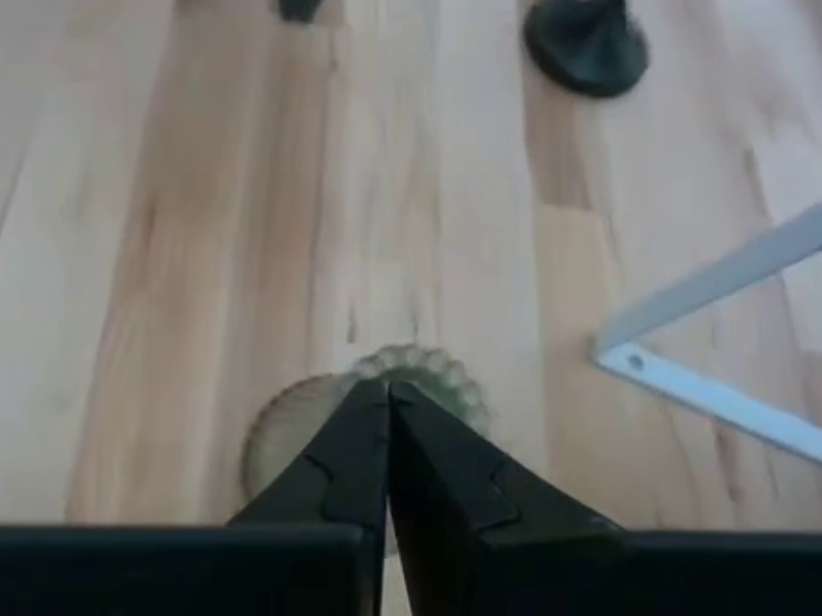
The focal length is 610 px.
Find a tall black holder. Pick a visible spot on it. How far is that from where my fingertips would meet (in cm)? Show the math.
Where the fingertips would meet: pixel (387, 405), depth ≈ 10.9 cm
Tall black holder: pixel (581, 32), depth ≈ 30.8 cm
Forward = object depth - fingertip depth = 30.8 - 10.9 = 19.9 cm
Right of the fingertips ≈ 11.9 cm
Down from the fingertips ≈ -15.7 cm
Total distance = sqrt(forward^2 + right^2 + down^2) = sqrt(19.9^2 + 11.9^2 + (-15.7)^2) = 28.0 cm
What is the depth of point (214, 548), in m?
0.035
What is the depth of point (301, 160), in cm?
26.5
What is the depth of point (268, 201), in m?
0.254
